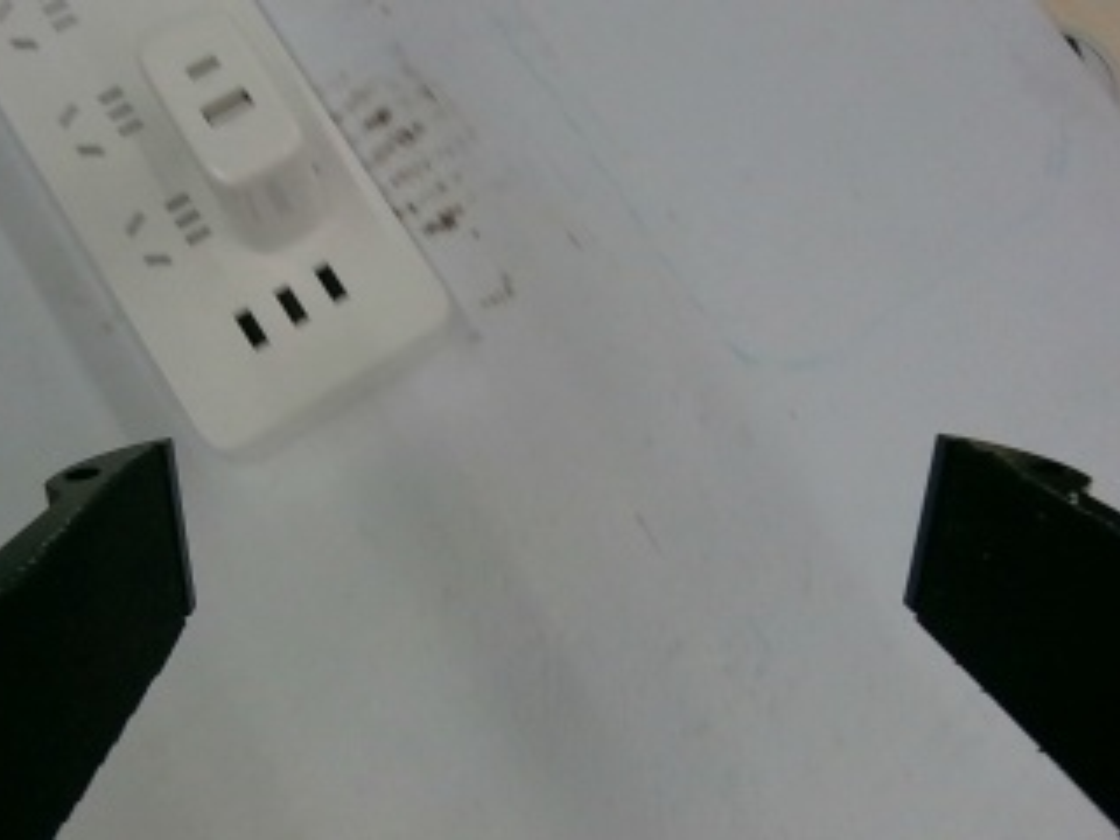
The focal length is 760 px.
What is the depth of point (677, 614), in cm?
25.5
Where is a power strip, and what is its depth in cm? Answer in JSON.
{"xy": [278, 288], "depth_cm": 23.3}
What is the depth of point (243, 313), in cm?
23.0
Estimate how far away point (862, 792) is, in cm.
25.0
